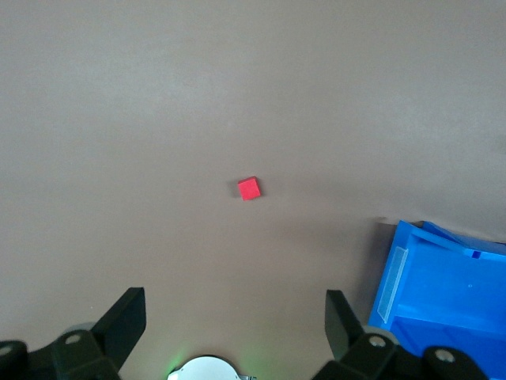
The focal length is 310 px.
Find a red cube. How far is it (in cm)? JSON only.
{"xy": [248, 186], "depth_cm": 59.7}
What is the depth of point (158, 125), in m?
0.593
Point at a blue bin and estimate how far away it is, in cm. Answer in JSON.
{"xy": [441, 294], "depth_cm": 64.2}
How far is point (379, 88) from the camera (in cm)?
56.6
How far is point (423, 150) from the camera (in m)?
0.586
